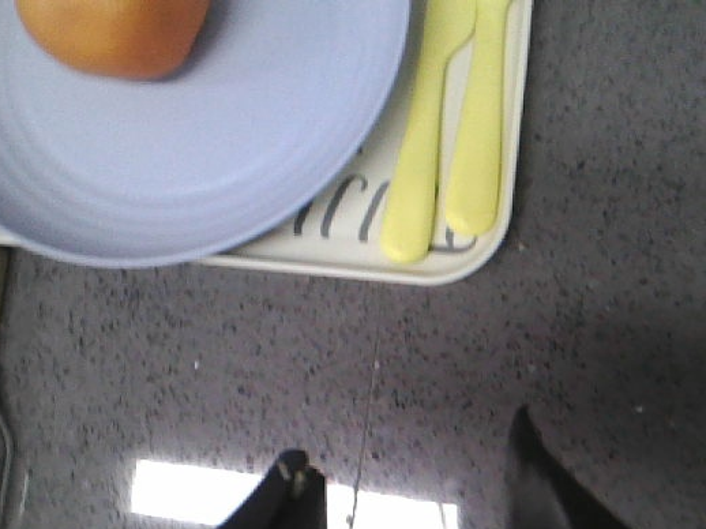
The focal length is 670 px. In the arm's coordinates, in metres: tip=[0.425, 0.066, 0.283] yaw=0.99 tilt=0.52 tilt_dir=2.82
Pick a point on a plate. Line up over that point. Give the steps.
Plate: pixel (104, 171)
Where the gripper would land: (471, 445)
Offset right in the image: about -0.159 m
Offset up in the image: about 0.124 m
Image right, in the arm's axes = (cos(yaw), sin(yaw)) = (cos(0.99), sin(0.99)) = (0.549, 0.836)
Image up, in the arm's axes = (-sin(yaw), cos(yaw)) = (-0.836, 0.549)
Move = offset right * image right + offset up * image up = -0.159 * (0.549, 0.836) + 0.124 * (-0.836, 0.549) = (-0.191, -0.065) m
Goal = tip + move = (0.425, 0.066) + (-0.191, -0.065) = (0.234, 0.001) m
Distance to move = sqrt((-0.191)^2 + (-0.065)^2) = 0.202 m
Lined up to begin with (within 0.02 m)? 0.202 >= 0.02, so no
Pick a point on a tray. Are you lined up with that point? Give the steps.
Tray: pixel (330, 239)
Where the gripper would land: (471, 445)
Offset right in the image: about -0.056 m
Offset up in the image: about 0.087 m
Image right, in the arm's axes = (cos(yaw), sin(yaw)) = (cos(0.99), sin(0.99)) = (0.549, 0.836)
Image up, in the arm's axes = (-sin(yaw), cos(yaw)) = (-0.836, 0.549)
Move = offset right * image right + offset up * image up = -0.056 * (0.549, 0.836) + 0.087 * (-0.836, 0.549) = (-0.103, 0.001) m
Goal = tip + move = (0.425, 0.066) + (-0.103, 0.001) = (0.322, 0.067) m
Distance to move = sqrt((-0.103)^2 + 0.001^2) = 0.103 m
Lined up (within 0.02 m)? 0.103 >= 0.02, so no
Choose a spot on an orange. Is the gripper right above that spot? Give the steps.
Orange: pixel (136, 40)
Where the gripper would land: (471, 445)
Offset right in the image: about -0.118 m
Offset up in the image: about 0.157 m
Image right, in the arm's axes = (cos(yaw), sin(yaw)) = (cos(0.99), sin(0.99)) = (0.549, 0.836)
Image up, in the arm's axes = (-sin(yaw), cos(yaw)) = (-0.836, 0.549)
Move = offset right * image right + offset up * image up = -0.118 * (0.549, 0.836) + 0.157 * (-0.836, 0.549) = (-0.196, -0.012) m
Goal = tip + move = (0.425, 0.066) + (-0.196, -0.012) = (0.229, 0.054) m
Distance to move = sqrt((-0.196)^2 + (-0.012)^2) = 0.196 m
Lined up (within 0.02 m)? 0.196 >= 0.02, so no
